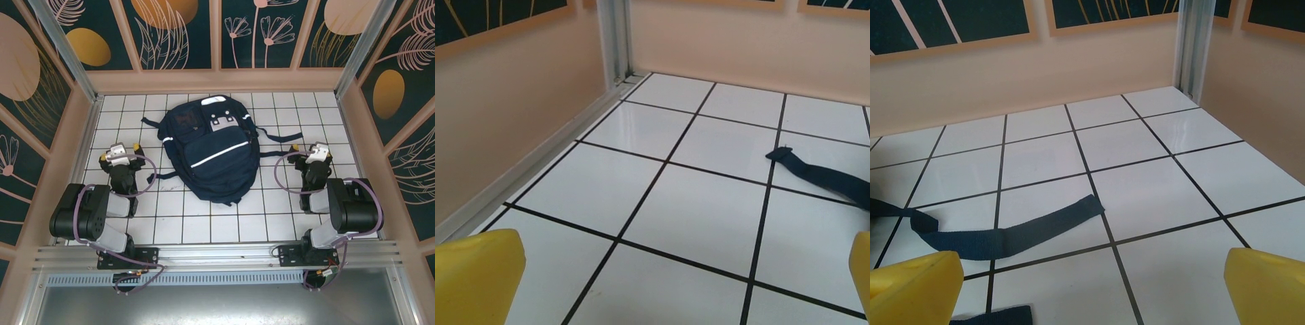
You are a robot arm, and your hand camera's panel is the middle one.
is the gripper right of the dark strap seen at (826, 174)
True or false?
false

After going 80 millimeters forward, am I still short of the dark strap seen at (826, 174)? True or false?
true

